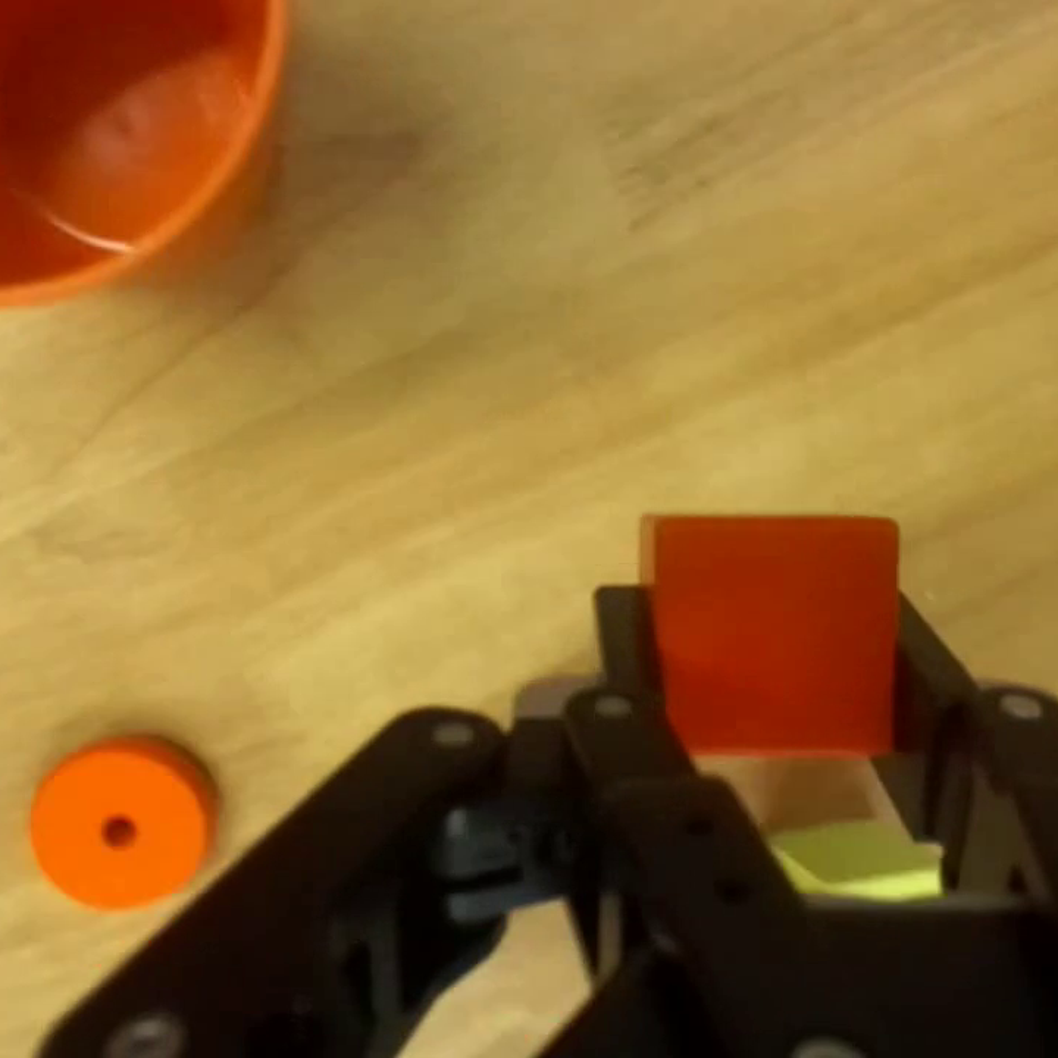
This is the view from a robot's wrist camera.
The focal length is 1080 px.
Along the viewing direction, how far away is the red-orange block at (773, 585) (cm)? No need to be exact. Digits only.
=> 15
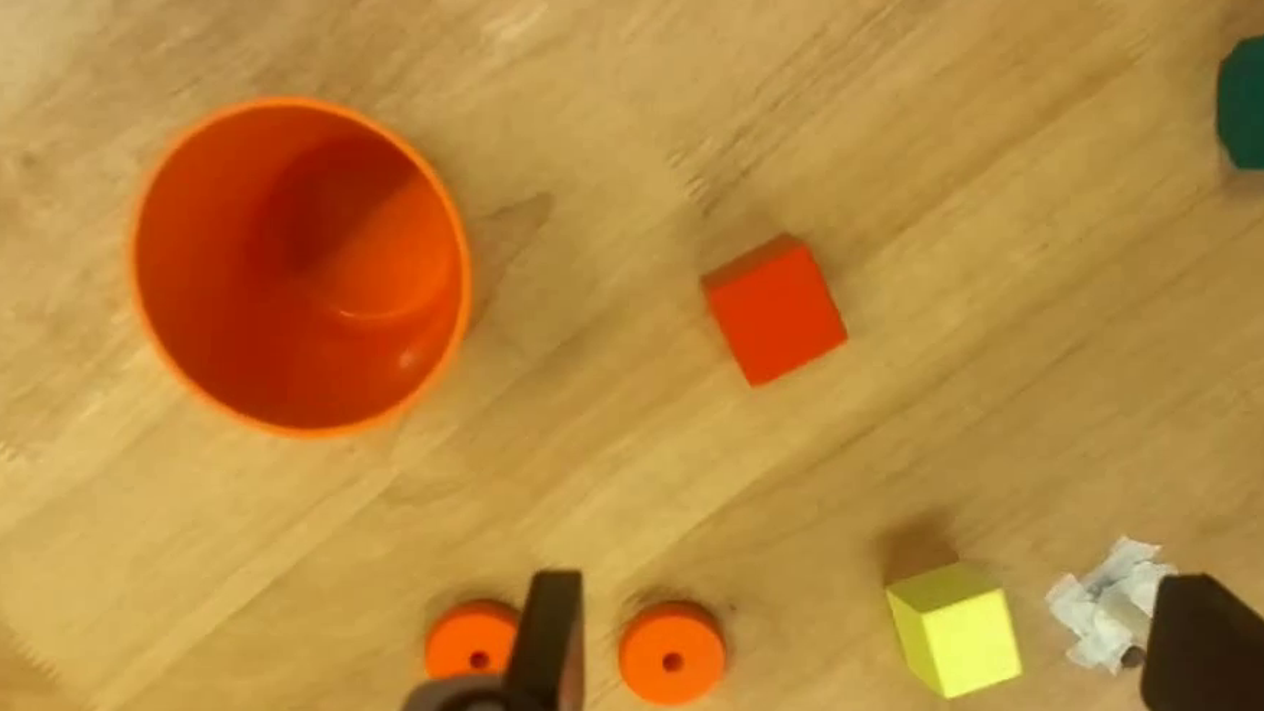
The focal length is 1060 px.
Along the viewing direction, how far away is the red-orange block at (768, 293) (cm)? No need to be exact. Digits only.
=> 31
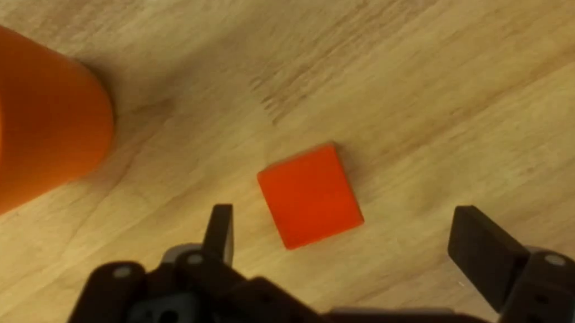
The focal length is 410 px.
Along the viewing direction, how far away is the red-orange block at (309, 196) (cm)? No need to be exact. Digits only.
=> 16
